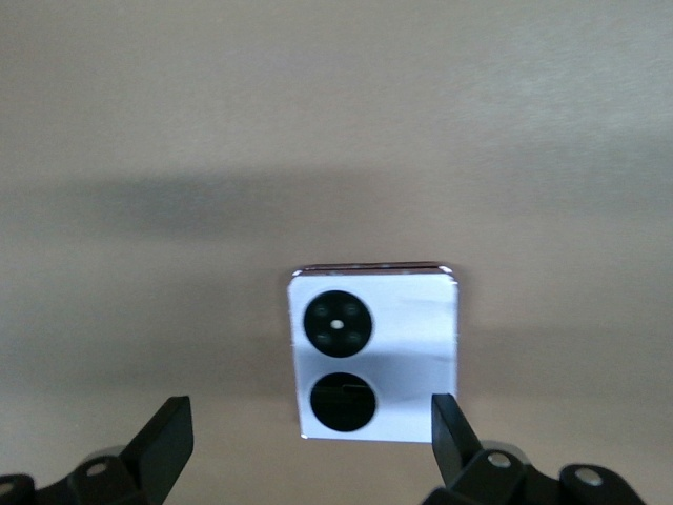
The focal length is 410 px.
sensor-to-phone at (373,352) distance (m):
0.185
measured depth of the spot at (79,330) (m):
0.223
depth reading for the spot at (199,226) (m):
0.199
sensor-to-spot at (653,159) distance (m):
0.162
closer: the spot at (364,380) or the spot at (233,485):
spot at (364,380)
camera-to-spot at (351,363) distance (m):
0.187
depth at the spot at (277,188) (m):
0.189
